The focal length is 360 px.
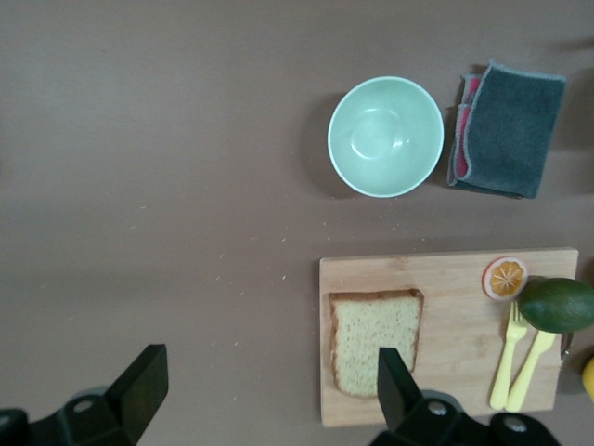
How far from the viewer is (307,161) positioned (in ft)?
1.372

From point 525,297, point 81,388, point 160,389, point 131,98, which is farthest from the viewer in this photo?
point 81,388

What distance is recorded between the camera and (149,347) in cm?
14.3

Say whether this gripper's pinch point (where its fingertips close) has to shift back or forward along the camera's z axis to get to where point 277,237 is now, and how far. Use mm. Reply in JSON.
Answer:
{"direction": "forward", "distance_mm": 272}

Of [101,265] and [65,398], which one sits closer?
[101,265]

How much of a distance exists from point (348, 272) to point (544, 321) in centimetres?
23.0

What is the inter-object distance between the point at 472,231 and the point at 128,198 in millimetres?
420

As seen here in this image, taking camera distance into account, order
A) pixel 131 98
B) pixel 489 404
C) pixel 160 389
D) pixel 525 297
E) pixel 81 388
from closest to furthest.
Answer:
pixel 160 389 < pixel 131 98 < pixel 525 297 < pixel 81 388 < pixel 489 404

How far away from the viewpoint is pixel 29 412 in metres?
0.465

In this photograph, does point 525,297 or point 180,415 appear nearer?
point 525,297

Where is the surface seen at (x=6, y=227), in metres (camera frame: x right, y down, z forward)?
(-0.340, 0.003, 0.412)

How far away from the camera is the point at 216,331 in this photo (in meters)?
0.458

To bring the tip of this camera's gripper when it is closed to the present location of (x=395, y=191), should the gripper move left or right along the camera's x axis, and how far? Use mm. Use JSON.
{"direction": "right", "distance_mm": 113}

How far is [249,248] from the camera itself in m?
0.437

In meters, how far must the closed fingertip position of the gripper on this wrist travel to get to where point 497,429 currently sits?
0.094

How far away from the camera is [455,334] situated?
18.36 inches

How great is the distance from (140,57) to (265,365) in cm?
39.8

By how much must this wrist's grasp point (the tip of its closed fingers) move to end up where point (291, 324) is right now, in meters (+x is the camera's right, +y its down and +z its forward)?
(0.001, 0.069, 0.300)

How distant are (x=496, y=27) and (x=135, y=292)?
1.712ft

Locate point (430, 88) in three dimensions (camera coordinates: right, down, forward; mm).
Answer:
(150, -155, 409)

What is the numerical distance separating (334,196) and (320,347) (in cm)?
20.1

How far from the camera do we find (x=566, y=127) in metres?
0.428

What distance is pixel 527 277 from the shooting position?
44.8cm

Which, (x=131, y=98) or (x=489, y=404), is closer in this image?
(x=131, y=98)

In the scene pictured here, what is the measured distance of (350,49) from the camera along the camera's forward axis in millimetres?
394

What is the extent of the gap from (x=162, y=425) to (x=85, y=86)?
1.427ft

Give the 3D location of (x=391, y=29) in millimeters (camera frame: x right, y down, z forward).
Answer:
(101, -215, 392)
